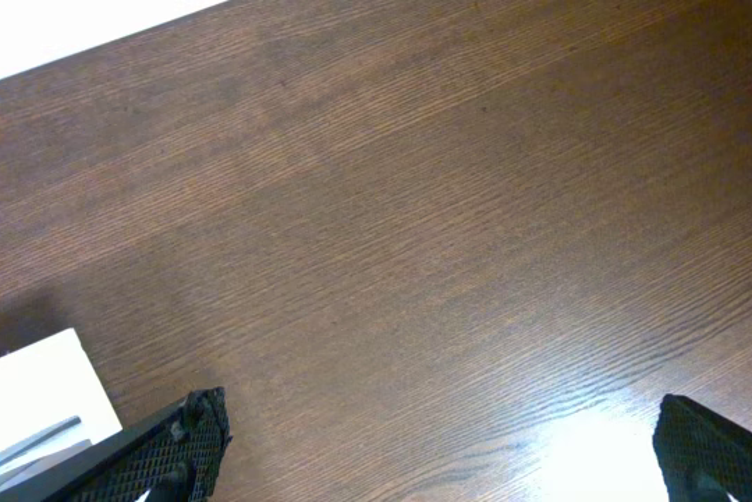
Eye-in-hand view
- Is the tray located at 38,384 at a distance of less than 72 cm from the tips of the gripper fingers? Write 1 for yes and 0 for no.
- 1
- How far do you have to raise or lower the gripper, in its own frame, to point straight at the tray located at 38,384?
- down by 14.1 cm
